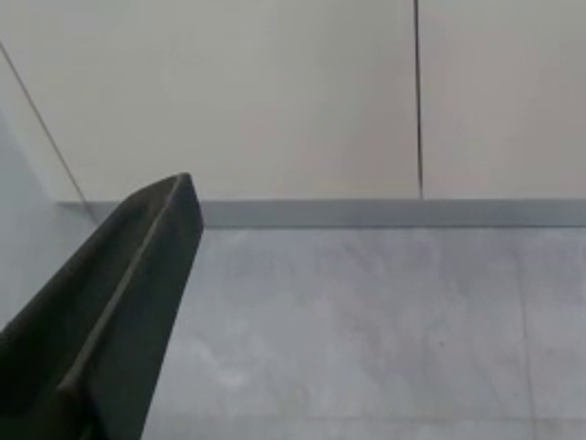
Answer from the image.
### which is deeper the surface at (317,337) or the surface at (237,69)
The surface at (317,337).

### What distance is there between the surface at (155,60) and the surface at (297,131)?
Approximately 163 millimetres.

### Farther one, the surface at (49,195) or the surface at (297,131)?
The surface at (49,195).

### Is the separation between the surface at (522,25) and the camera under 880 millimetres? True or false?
True.

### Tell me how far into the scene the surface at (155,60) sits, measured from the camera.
Approximately 767 millimetres.

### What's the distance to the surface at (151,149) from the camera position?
Approximately 869 millimetres.

